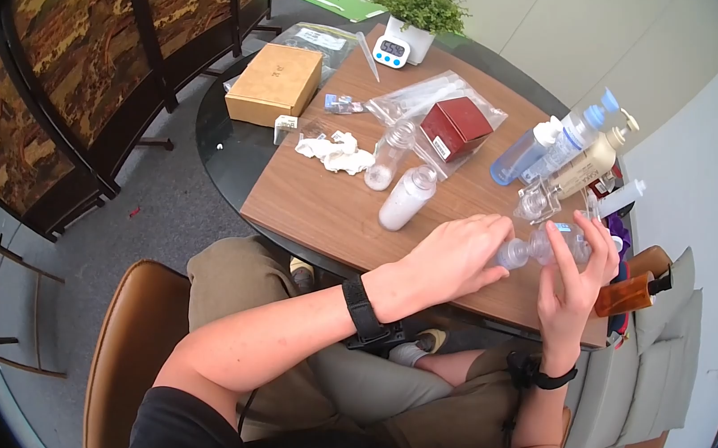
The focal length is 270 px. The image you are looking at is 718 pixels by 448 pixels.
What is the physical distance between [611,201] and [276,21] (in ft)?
6.96

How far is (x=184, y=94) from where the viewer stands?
3.569ft

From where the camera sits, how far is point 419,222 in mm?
378

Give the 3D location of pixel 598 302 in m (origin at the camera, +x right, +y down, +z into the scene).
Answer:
(0.495, 0.172, 0.388)

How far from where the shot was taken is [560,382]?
24.7 centimetres

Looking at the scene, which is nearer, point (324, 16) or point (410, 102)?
point (410, 102)

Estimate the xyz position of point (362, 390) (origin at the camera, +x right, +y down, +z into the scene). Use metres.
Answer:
(0.006, 0.372, 0.530)

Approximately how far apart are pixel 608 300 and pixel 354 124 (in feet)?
2.08

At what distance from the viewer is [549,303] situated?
25.1 cm

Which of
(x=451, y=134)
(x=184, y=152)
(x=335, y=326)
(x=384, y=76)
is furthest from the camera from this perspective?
(x=184, y=152)

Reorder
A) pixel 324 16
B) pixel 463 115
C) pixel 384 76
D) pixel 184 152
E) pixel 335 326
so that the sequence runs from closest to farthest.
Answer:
pixel 335 326, pixel 463 115, pixel 384 76, pixel 184 152, pixel 324 16

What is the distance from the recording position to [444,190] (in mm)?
405

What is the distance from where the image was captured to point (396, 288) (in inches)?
10.36

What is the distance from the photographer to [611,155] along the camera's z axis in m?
0.31

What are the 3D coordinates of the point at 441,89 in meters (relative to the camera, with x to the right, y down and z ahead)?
(0.156, -0.256, 0.459)

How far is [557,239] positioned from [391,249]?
20.5 cm

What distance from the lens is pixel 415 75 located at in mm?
502

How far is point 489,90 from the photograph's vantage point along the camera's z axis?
1.890ft

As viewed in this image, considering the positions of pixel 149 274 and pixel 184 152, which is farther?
pixel 184 152

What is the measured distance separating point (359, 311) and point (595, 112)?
0.44 m

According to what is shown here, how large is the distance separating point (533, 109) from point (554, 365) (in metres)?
0.68

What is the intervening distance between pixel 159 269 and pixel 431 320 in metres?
0.85

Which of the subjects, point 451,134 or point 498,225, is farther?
point 451,134
